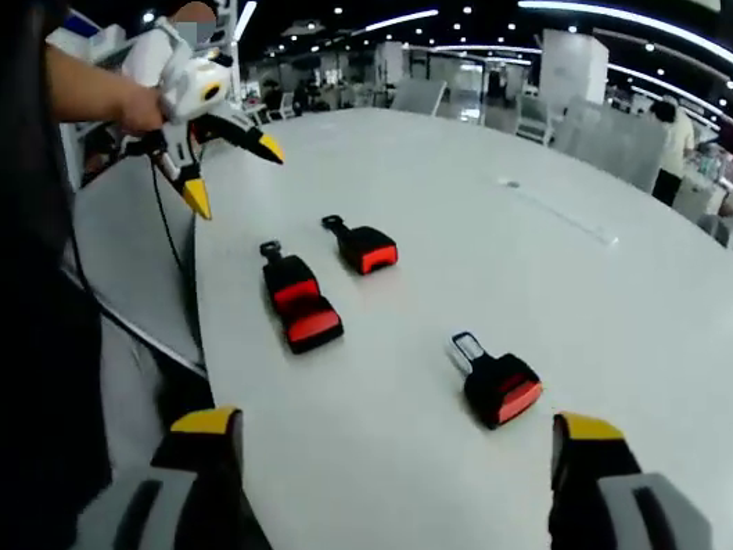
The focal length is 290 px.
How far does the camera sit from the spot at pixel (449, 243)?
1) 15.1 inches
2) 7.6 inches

1)

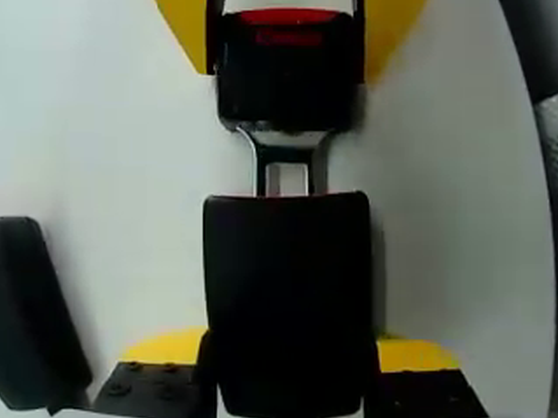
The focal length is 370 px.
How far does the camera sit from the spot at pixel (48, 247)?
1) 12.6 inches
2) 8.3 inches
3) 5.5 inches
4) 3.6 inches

3)

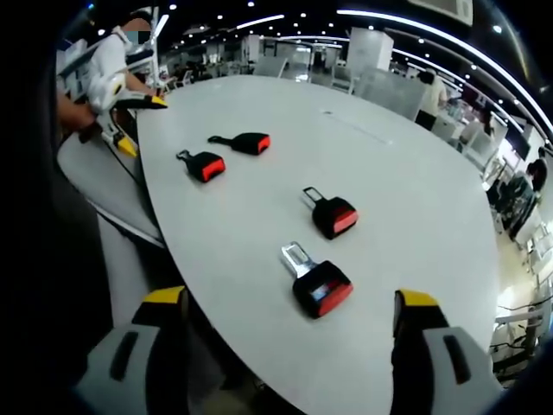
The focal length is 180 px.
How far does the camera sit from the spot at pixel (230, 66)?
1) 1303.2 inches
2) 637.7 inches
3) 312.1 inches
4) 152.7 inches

4)

